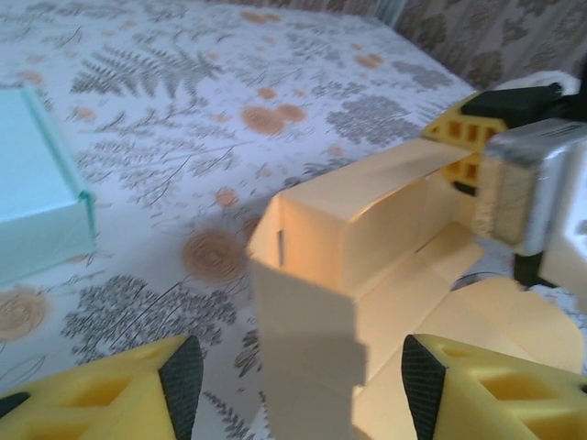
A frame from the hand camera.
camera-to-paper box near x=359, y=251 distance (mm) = 227
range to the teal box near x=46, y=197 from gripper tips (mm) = 152
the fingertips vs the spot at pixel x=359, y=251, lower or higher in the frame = lower
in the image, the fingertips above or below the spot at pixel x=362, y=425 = above
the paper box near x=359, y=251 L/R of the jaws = right
